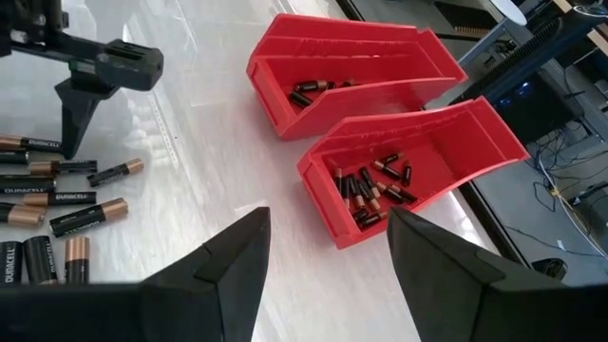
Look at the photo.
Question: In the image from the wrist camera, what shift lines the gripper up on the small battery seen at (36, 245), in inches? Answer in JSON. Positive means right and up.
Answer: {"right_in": -7.4, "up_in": -2.5}

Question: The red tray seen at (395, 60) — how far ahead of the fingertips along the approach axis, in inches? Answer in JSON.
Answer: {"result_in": 16.7}

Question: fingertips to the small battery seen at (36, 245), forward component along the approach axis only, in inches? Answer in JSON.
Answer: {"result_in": 3.1}

